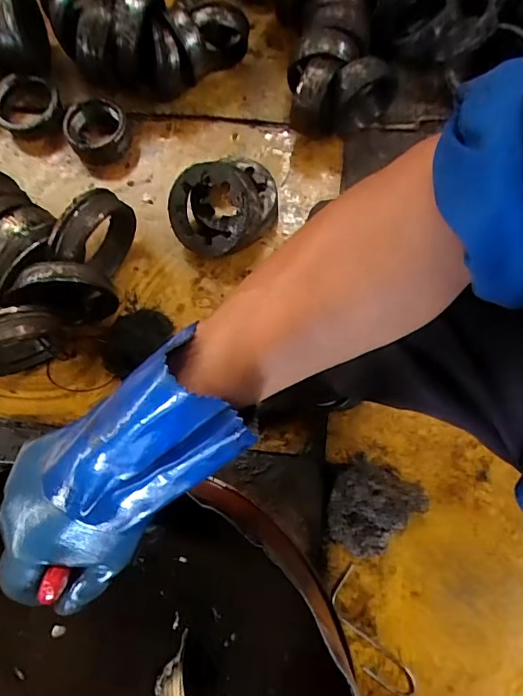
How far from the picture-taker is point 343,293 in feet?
0.89

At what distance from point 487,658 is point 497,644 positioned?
0.03 meters

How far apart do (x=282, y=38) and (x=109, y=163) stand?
0.48 metres

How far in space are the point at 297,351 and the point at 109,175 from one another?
2.824 feet

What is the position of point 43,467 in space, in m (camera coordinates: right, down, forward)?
(-0.131, 0.072, 0.285)

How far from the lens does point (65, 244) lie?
0.75 m

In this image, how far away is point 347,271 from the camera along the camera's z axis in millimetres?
271

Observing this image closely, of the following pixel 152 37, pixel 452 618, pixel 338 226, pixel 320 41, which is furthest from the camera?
pixel 320 41

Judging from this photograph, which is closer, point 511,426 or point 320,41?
point 511,426

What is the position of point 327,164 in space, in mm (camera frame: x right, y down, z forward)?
(143, -397, 1028)

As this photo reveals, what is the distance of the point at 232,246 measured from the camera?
0.86m

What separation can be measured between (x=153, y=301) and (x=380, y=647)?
71.0 cm

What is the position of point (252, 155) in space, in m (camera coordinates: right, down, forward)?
(-0.019, -0.429, 1.053)

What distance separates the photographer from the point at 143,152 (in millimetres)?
988

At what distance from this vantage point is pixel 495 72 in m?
0.25

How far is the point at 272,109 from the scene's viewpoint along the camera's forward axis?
3.463 feet

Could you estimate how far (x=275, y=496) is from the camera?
78.0 cm

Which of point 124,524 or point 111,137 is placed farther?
point 111,137

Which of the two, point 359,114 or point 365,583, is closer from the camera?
point 365,583

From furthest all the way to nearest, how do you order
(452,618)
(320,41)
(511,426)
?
(320,41)
(452,618)
(511,426)

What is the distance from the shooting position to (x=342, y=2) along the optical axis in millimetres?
968

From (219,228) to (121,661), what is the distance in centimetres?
68.2

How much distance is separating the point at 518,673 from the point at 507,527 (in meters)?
0.21
